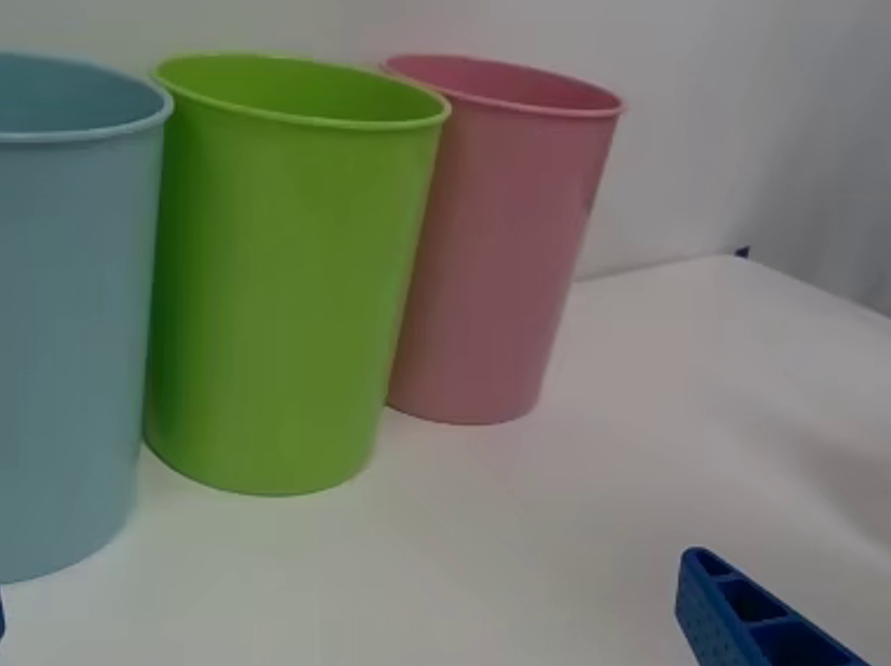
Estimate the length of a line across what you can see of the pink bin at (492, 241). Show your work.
True size ≈ 26.0 cm
Edge pixels: (501, 64), (501, 421)
Size in the image = 421 - 64 = 357 px
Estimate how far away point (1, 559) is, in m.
0.430
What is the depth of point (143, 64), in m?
0.557
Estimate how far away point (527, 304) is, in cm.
61.3
